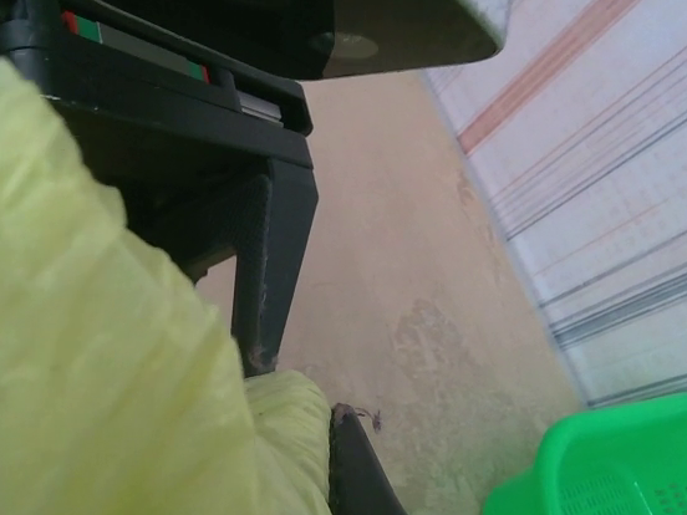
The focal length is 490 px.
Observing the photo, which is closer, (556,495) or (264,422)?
(264,422)

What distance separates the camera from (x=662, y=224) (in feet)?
1.512

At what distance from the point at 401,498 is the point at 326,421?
0.295 m

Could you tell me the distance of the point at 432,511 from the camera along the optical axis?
0.347 m

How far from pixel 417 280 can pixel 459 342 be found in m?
0.067

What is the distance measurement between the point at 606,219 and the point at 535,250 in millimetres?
84

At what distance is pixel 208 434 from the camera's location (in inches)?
2.38

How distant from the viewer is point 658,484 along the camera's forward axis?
439 millimetres

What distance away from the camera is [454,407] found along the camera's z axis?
15.94 inches

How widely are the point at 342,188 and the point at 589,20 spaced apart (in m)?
0.309

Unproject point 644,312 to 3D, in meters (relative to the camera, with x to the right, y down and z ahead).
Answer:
(0.285, 0.053, 0.476)

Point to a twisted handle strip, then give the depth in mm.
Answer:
(286, 462), 69 mm

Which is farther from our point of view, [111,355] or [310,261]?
[310,261]

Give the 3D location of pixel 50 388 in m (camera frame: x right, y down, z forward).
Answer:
(-0.032, 0.014, 0.052)

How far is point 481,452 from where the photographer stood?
39.5 centimetres

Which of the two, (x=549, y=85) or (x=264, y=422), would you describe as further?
(x=549, y=85)

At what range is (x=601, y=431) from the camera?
13.13 inches

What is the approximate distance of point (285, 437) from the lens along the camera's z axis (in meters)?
0.075
